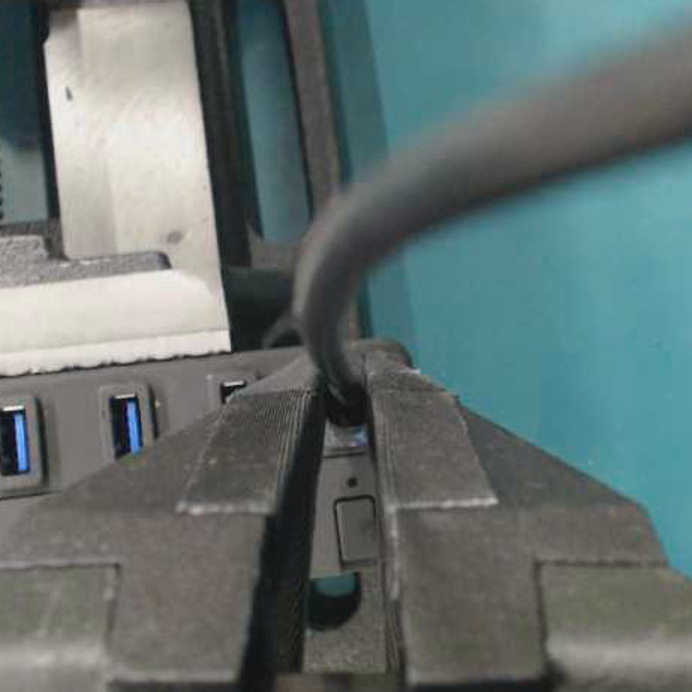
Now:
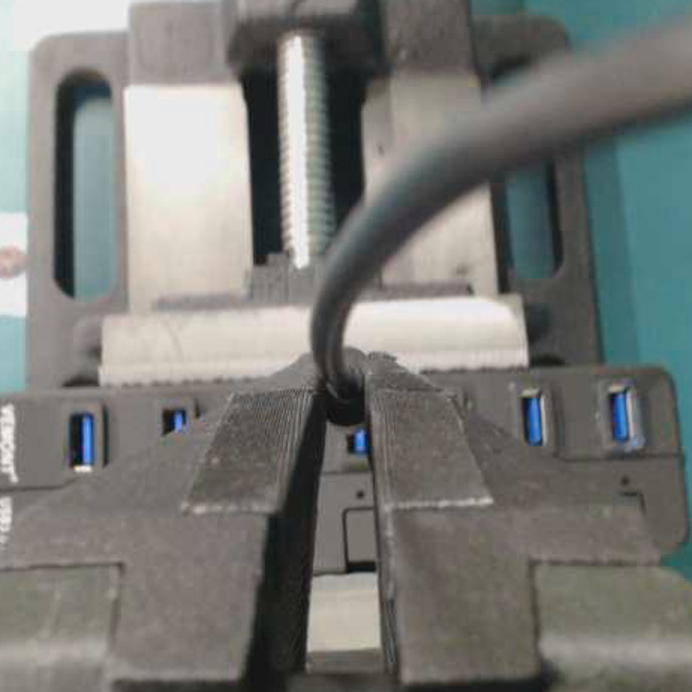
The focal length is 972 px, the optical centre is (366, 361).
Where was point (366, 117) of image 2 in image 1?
[49, 56]
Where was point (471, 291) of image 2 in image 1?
[167, 263]
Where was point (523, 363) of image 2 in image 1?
[225, 346]
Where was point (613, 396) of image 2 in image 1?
hidden
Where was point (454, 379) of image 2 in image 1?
[138, 371]
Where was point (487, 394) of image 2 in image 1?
[179, 387]
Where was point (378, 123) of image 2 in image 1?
[65, 63]
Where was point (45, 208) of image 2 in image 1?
out of view
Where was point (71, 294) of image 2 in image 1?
out of view
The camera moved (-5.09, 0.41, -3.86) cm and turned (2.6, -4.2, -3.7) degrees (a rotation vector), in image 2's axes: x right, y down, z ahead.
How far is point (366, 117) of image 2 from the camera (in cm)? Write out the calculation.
Same point in image 1: (49, 56)
Lens distortion: small
Corrected for the turn = (49, 56) rotated by (-2.6, 4.2, 3.7) degrees = (148, 93)
Disparity in x = 148 - 366 = -218 px
Pixels from centre = 148 - 366 = -218 px
Depth = (focal length · move right - pixels from centre · move ahead) / disparity = (972 · (-5.09) - (-218) · (-3.86)) / (-218) = (-4947.48 - 841.48) / (-218) = -5788.96 / (-218) = 26.6 cm
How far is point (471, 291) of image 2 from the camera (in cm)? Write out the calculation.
Same point in image 1: (167, 263)
Lens distortion: small
Corrected for the turn = (167, 263) rotated by (-2.6, 4.2, 3.7) degrees = (246, 298)
Disparity in x = 246 - 471 = -225 px
Pixels from centre = 246 - 366 = -120 px
Depth = (focal length · move right - pixels from centre · move ahead) / disparity = (972 · (-5.09) - (-120) · (-3.86)) / (-225) = (-4947.48 - 463.2) / (-225) = -5410.68 / (-225) = 24.0 cm
